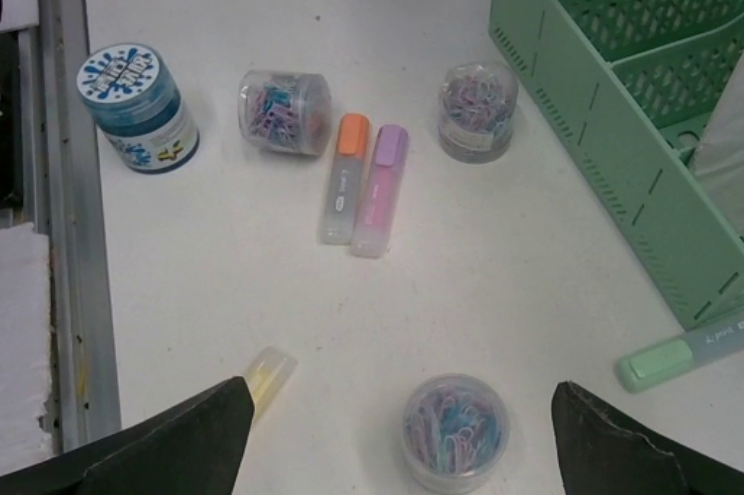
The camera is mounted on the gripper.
Which horizontal direction does the orange highlighter at [345, 187] take toward the blue jar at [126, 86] in this image, right or left?
Answer:
Left
Is the gap between the gripper fingertips and the purple highlighter at [377, 212] at most 0.65 metres, measured in a straight line?
Answer:
Yes
On the screen, which way vertically is the purple highlighter at [377, 212] from the blue jar? Up or down?
Answer:
Down
To get to the blue jar, does the orange highlighter at [345, 187] need to travel up or down in the frame?
Answer:
Up
